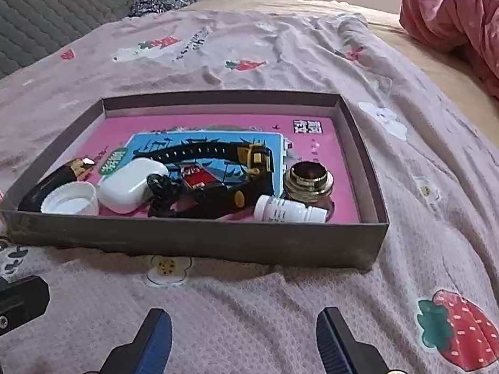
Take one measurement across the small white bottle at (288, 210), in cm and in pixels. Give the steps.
Actual size ~ 4.7 cm
Edge pixels: (254, 208), (326, 213)
Apparent size = sqrt((326 - 254)**2 + (213 - 208)**2) = 72 px
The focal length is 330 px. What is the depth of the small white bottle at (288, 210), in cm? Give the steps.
Depth = focal length * actual size / apparent size = 330 * 4.7 / 72 = 21.5 cm
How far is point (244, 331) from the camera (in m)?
0.188
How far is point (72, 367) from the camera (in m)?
0.169
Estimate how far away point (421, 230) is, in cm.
23.7
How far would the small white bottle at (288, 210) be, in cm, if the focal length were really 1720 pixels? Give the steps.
Depth = focal length * actual size / apparent size = 1720 * 4.7 / 72 = 112.3 cm
